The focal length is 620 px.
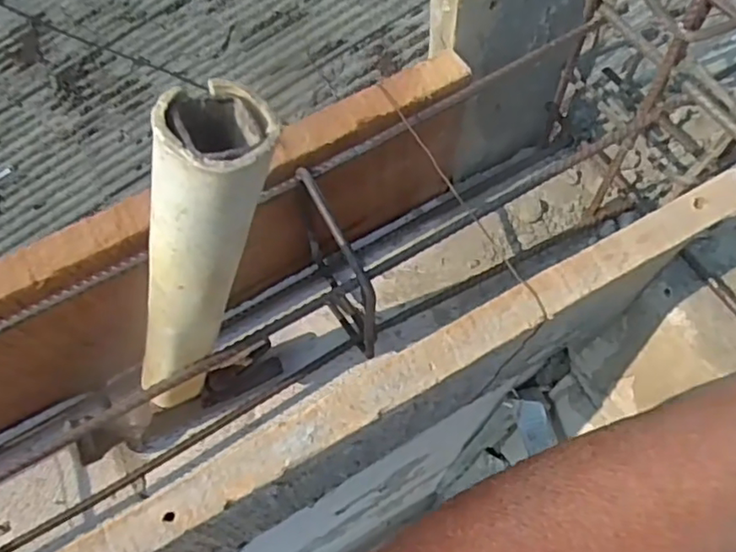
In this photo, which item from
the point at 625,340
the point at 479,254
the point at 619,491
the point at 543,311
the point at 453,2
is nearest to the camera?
the point at 619,491

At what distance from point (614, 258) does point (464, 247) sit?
144 millimetres

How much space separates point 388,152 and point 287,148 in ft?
0.215

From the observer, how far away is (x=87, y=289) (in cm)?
27.0

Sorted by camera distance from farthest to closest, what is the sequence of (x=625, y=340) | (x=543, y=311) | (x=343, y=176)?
(x=625, y=340)
(x=343, y=176)
(x=543, y=311)

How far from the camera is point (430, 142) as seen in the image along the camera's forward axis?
13.48 inches

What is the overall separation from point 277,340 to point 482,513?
0.554 feet

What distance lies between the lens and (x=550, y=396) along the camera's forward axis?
62.7cm

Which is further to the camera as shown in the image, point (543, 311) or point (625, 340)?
point (625, 340)

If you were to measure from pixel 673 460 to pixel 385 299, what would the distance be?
0.196 meters

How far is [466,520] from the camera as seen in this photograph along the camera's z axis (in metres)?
0.250

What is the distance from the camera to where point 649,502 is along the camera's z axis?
221 mm

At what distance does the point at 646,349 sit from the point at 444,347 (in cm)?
24.1

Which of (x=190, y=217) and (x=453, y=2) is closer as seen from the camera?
(x=190, y=217)

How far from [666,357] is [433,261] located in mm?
162

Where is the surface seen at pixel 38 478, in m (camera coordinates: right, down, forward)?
(-0.185, 0.113, 0.349)

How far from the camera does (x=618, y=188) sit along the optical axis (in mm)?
398

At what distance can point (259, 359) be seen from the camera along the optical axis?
356 millimetres

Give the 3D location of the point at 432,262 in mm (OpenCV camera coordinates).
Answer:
(41, -9, 395)

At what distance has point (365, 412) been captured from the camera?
234 mm

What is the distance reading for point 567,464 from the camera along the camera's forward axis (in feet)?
0.806

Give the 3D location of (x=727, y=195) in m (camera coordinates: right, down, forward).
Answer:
(0.157, -0.035, 0.272)

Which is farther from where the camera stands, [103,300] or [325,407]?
[103,300]
